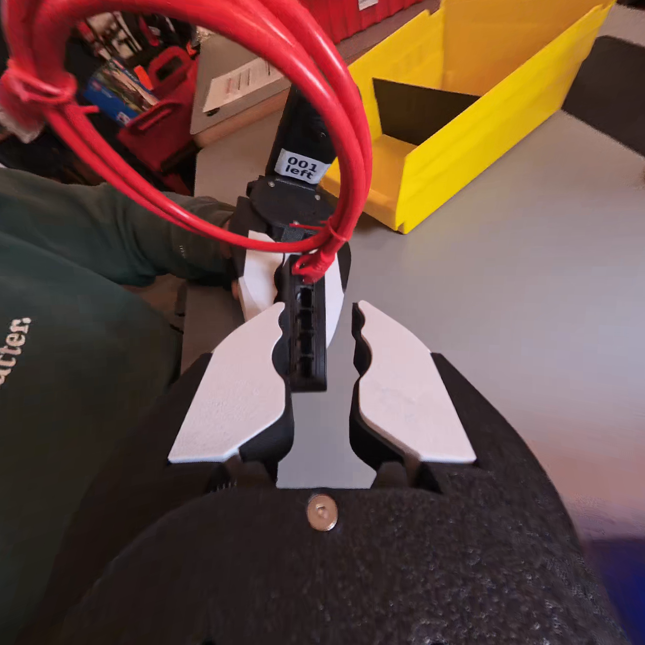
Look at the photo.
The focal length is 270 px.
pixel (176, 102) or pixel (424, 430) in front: pixel (424, 430)
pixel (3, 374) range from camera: 0.217 metres
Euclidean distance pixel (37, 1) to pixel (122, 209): 0.348 metres
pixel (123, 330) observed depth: 0.314 metres
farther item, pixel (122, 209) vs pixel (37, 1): pixel (122, 209)
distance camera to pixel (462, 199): 0.326 metres
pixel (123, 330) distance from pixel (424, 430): 0.356 metres
